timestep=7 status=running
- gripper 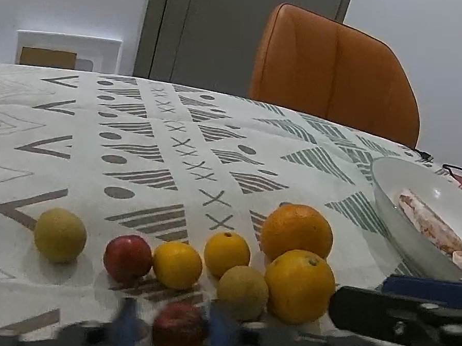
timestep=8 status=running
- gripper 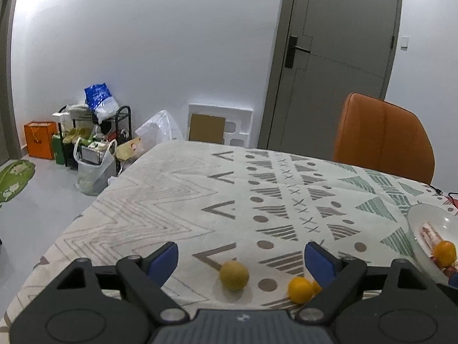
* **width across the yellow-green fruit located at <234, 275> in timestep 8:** 27 millimeters.
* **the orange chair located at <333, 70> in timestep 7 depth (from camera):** 743 millimeters.
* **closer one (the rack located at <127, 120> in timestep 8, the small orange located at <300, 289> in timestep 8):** The small orange.
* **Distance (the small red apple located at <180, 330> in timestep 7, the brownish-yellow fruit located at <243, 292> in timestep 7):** 47 millimeters.
